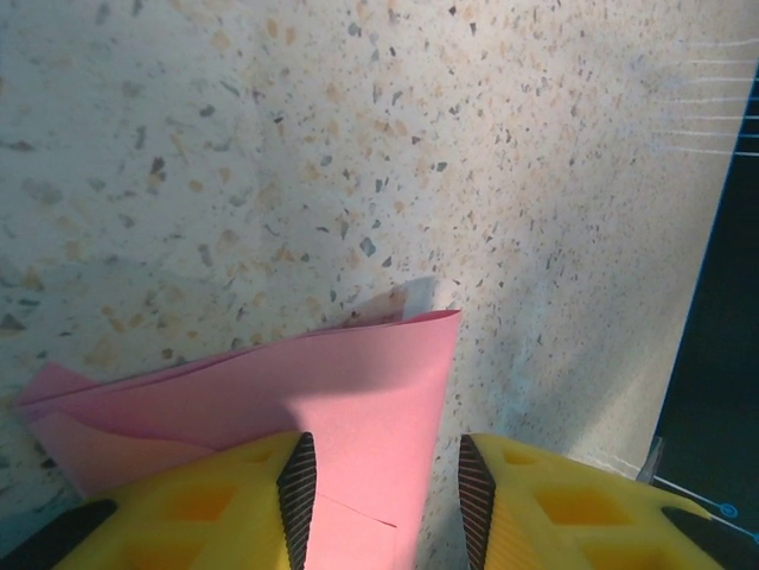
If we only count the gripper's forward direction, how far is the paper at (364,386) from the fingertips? Around 1.5cm forward.
